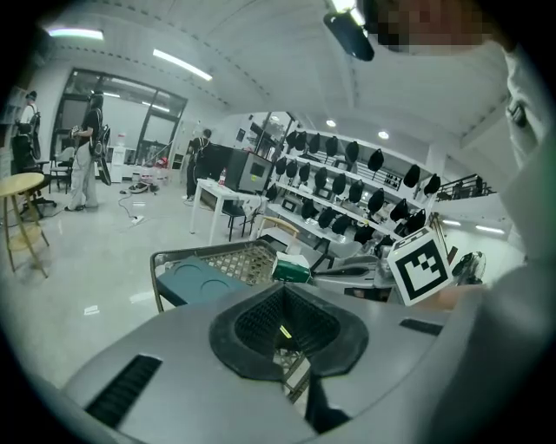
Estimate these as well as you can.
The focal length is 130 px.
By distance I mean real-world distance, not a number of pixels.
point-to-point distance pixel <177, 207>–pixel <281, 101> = 10.1 ft
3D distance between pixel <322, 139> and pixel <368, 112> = 4.0 ft
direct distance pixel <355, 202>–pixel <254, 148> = 16.7 ft
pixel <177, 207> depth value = 6.8 ft
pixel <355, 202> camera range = 4.3 ft
